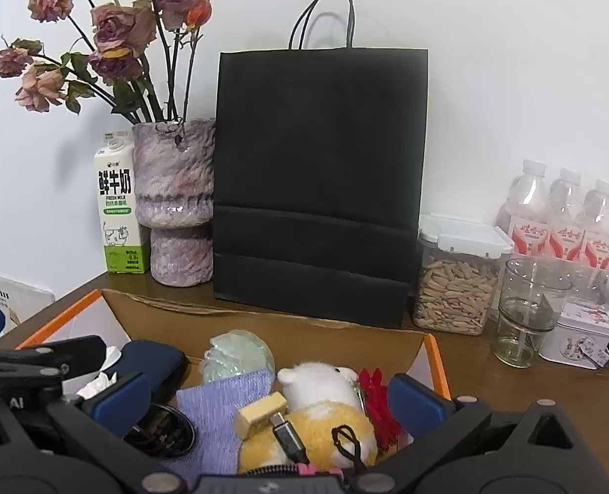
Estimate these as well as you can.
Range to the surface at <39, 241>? ~29.5 in.
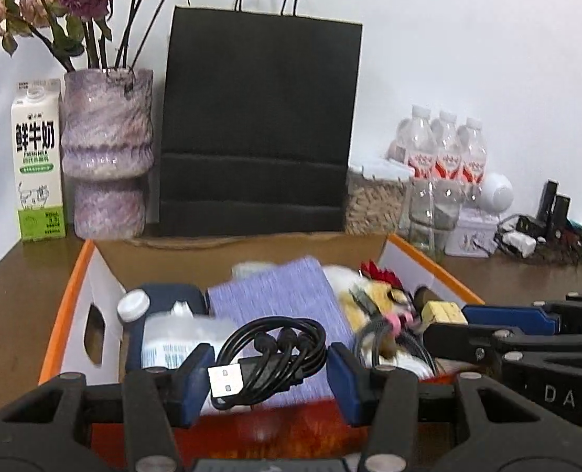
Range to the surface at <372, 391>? ~4.0 in.
